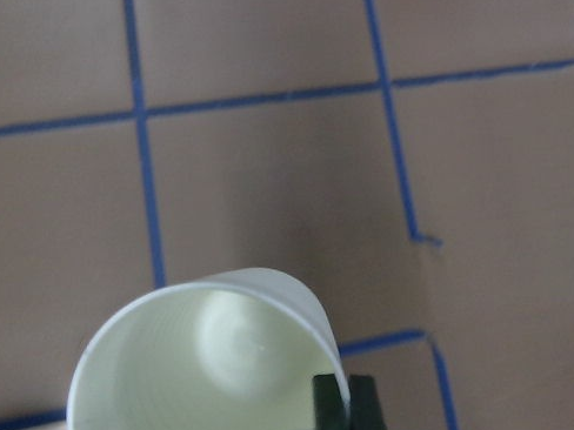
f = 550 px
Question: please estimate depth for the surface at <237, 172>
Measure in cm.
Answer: It's 49.3 centimeters away.

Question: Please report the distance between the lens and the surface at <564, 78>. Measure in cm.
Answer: The depth is 53.0 centimeters.

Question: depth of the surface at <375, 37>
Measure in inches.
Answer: The depth is 20.4 inches.

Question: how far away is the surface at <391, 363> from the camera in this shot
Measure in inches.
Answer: The surface at <391, 363> sits about 18.9 inches away.

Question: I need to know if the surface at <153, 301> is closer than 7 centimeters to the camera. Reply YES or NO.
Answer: NO.

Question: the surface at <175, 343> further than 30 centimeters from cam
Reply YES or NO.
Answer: NO.

